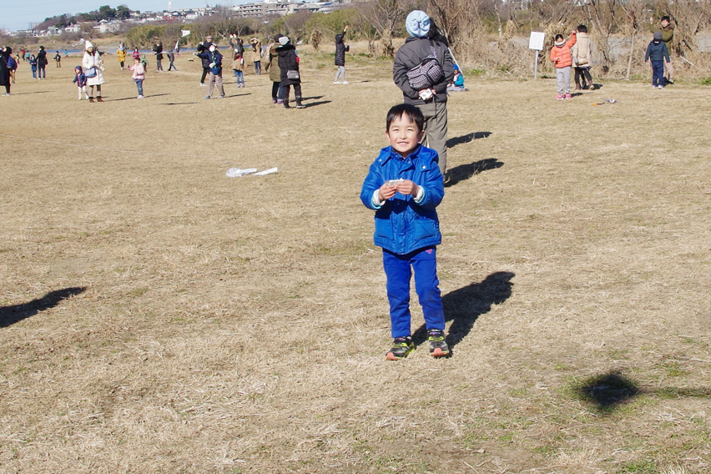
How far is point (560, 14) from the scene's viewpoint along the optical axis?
125ft

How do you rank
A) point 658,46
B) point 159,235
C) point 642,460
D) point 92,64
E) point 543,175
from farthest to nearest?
point 92,64, point 658,46, point 543,175, point 159,235, point 642,460

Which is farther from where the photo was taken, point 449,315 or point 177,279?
point 177,279

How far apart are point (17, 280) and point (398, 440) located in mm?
4510

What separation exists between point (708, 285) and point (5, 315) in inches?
199

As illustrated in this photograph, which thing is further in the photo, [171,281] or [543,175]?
[543,175]

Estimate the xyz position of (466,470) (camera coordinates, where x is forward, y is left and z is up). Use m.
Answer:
(3.82, -0.48, -0.98)

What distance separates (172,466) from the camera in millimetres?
4099

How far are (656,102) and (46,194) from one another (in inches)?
489

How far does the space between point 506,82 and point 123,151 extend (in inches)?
544

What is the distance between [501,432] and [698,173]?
7.33 meters

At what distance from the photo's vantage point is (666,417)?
4.15m

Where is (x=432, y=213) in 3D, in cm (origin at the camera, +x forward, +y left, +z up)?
(498, -44, 14)

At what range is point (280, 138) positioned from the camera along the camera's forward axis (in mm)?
16321

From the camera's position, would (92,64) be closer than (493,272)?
No

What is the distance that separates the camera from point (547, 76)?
2719 centimetres

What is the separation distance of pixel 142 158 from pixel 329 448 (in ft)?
36.4

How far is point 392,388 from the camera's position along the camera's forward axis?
4.77 metres

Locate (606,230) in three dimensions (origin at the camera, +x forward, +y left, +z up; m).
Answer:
(7.99, -2.32, 0.06)

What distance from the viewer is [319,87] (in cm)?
2793

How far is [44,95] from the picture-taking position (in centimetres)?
3223

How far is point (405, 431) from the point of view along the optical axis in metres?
4.25

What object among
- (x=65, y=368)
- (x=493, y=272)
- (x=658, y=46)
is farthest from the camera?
(x=658, y=46)
